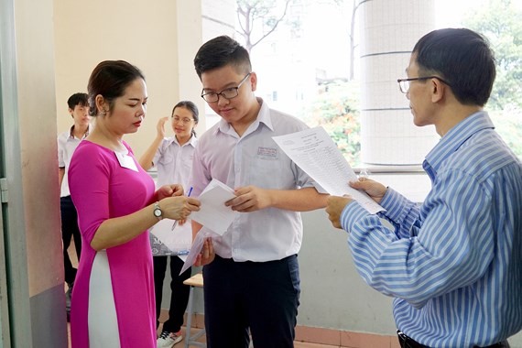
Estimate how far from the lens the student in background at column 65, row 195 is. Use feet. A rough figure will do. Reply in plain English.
About 15 feet from the camera.
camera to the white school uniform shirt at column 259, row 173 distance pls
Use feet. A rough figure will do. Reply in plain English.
8 feet from the camera.
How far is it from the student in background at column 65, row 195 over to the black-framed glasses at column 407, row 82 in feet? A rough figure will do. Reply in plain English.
I'd say 10 feet.
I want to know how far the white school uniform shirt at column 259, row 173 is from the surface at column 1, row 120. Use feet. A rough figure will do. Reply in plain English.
Just about 3 feet.
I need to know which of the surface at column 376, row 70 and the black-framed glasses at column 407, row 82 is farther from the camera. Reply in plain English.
It would be the surface at column 376, row 70.
